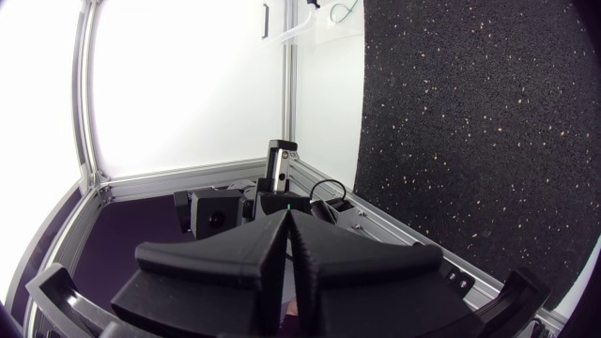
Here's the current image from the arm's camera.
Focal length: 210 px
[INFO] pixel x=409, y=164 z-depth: 0.38 m
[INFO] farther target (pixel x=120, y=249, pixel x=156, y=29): pixel x=120, y=249
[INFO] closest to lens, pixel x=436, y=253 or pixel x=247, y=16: pixel x=436, y=253
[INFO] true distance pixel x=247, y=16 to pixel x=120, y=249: 2.04 m
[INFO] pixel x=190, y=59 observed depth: 0.59 m
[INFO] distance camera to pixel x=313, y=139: 0.70 m
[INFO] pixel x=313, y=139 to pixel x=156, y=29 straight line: 0.66 m
